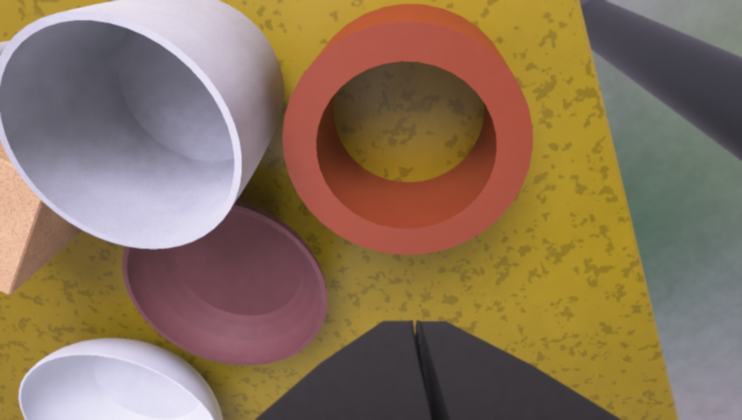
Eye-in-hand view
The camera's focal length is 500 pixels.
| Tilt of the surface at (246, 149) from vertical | 0° |
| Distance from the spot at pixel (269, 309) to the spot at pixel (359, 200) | 4.7 in |
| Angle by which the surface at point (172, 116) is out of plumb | 90° |
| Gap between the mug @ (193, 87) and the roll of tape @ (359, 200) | 0.3 in |
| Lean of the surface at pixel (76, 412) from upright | 42° |
